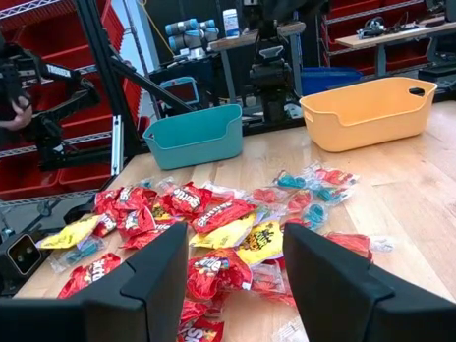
[request] What direction, left or right, puts the gripper in line with the red packet at (x=85, y=274)? Use a full sentence.
[reply] For alignment with the red packet at (x=85, y=274), the direction of travel is left.
[request] Along the line the hand is pointing, how far ahead of the fingertips does the red packet at (x=85, y=274) lie? Answer in metres. Round it. Use a full sentence.
[reply] The along-axis distance from the fingertips to the red packet at (x=85, y=274) works out to 0.22 m.
[request] For the yellow packet at (x=76, y=231), what's the left/right correction for the gripper? Answer in metres. Round it. Use a full sentence.
[reply] The left-right offset of the yellow packet at (x=76, y=231) with respect to the end effector is 0.20 m left.
